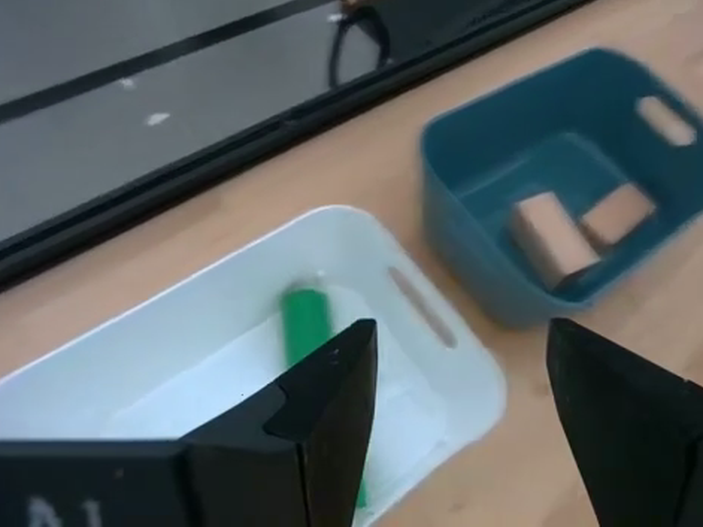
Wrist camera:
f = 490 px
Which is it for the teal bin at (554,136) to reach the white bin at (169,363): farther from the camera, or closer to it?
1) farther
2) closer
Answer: 2) closer
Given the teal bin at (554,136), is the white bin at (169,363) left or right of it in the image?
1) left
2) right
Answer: 1) left
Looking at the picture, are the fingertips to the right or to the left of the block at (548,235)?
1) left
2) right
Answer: 1) left
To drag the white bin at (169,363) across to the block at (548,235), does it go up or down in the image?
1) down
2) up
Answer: 2) up
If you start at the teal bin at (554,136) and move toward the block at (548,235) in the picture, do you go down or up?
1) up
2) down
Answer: 2) down
